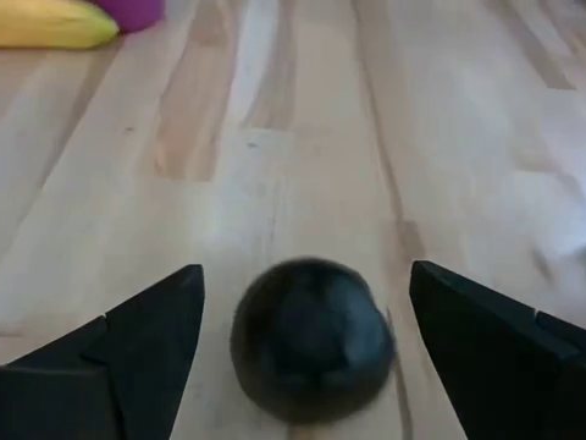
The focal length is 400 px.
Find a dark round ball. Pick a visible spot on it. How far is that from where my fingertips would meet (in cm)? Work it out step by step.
Where the fingertips would meet: at (317, 284), depth ≈ 10.9 cm
Dark round ball: at (311, 344), depth ≈ 11.7 cm
Forward = object depth − fingertip depth = 11.7 − 10.9 = 0.8 cm
Right of the fingertips ≈ -0.1 cm
Down from the fingertips ≈ 1.9 cm
Total distance = √(forward² + right² + down²) = √(0.8² + (-0.1)² + 1.9²) = 2.1 cm
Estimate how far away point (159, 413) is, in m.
0.076
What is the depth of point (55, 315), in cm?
16.3
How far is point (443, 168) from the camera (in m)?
0.238
